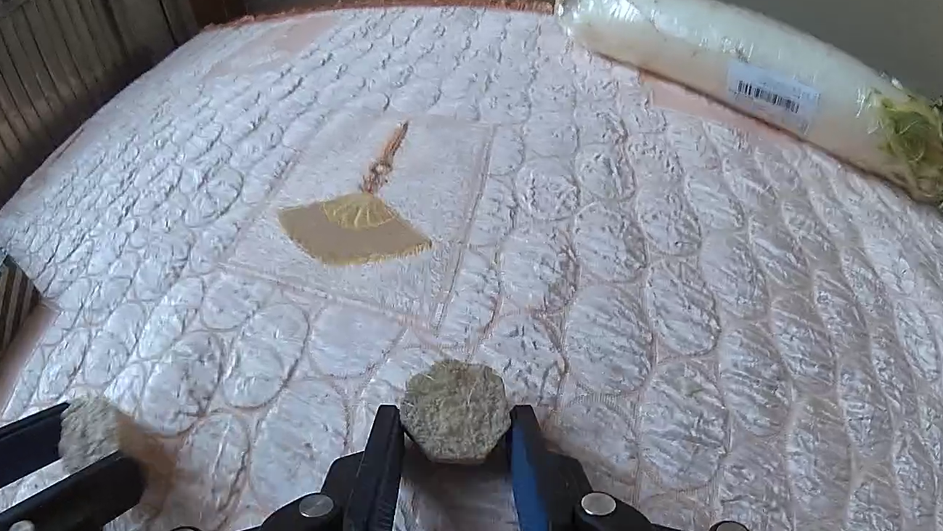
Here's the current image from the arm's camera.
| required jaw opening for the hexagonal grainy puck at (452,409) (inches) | 1.1 |
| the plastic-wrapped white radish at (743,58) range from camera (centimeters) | 19.0 |
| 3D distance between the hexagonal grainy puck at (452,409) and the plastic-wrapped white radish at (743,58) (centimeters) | 25.7 |
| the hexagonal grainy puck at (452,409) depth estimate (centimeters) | 11.4 |
